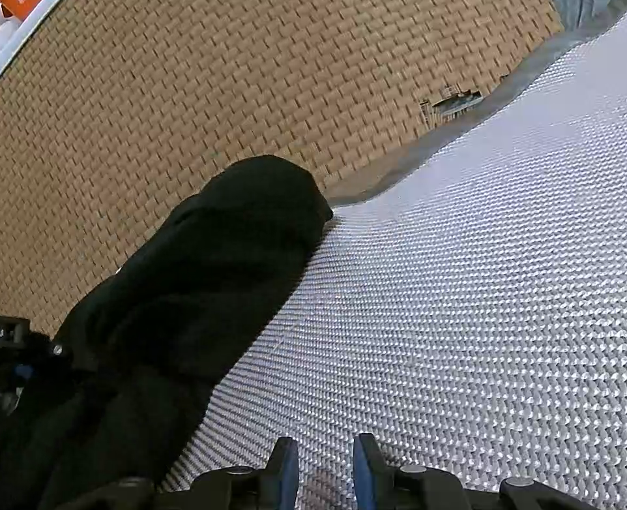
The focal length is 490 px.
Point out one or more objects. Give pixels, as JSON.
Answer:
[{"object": "shirt", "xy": [195, 306]}]

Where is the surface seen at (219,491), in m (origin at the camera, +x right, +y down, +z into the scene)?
(-0.018, 0.044, 0.082)

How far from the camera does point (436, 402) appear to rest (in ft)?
0.443

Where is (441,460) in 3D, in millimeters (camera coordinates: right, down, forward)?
(34, 53, 117)

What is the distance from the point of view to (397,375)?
15.6 cm

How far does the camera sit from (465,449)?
11.4 cm

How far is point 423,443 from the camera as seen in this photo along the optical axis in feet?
0.413

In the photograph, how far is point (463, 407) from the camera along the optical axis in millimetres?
126

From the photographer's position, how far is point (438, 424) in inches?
5.04

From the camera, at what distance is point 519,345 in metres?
0.129

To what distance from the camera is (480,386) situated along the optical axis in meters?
0.128
